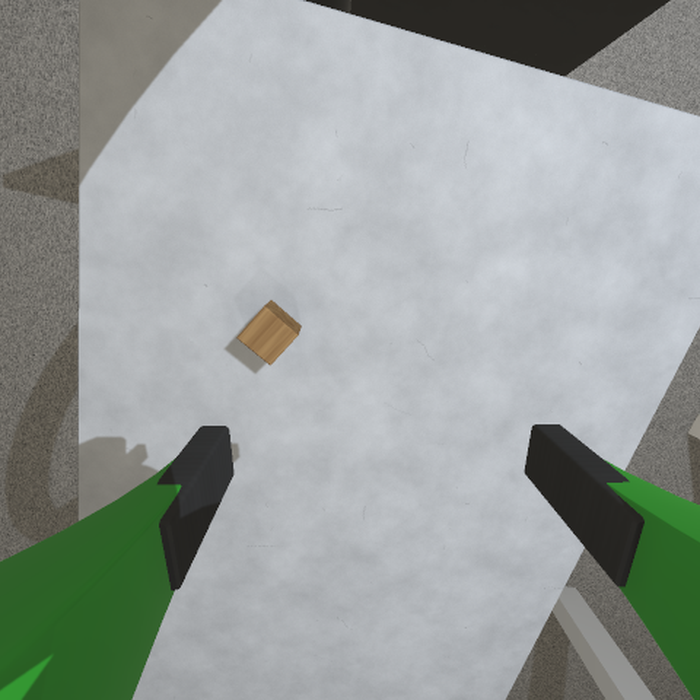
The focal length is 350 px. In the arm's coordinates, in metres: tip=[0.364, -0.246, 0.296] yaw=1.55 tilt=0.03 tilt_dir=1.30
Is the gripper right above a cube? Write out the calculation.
Cube: pixel (270, 333)
Where the gripper would land: (343, 300)
Error right in the image ≈ -0.065 m
Error up in the image ≈ -0.021 m
Image right, in the arm's axes = (cos(yaw), sin(yaw)) = (cos(1.55), sin(1.55)) = (0.021, 1.000)
Image up, in the arm's axes = (-sin(yaw), cos(yaw)) = (-1.000, 0.021)
Move = error right × image right + error up × image up = -0.065 × (0.021, 1.000) + (-0.021) × (-1.000, 0.021) = (0.020, -0.065) m
Goal = tip + move = (0.364, -0.246) + (0.020, -0.065) = (0.384, -0.311) m
Distance to move = √(0.020² + (-0.065)²) = 0.068 m
Lined up (within 0.02 m)? 0.068 ≥ 0.02, so no
